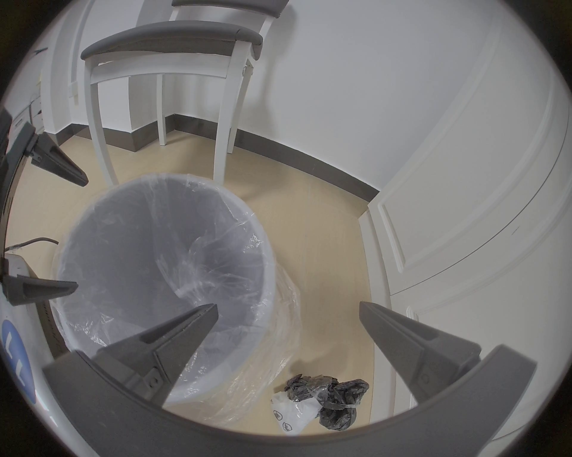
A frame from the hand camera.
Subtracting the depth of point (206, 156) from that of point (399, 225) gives -16 cm.
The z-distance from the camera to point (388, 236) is 46 cm.
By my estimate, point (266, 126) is 63 cm from the camera.
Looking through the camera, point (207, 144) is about 64 cm away.
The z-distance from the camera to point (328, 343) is 33 cm.
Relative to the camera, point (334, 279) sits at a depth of 45 cm.
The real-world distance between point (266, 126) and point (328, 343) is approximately 84 cm.
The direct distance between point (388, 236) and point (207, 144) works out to 87 cm.
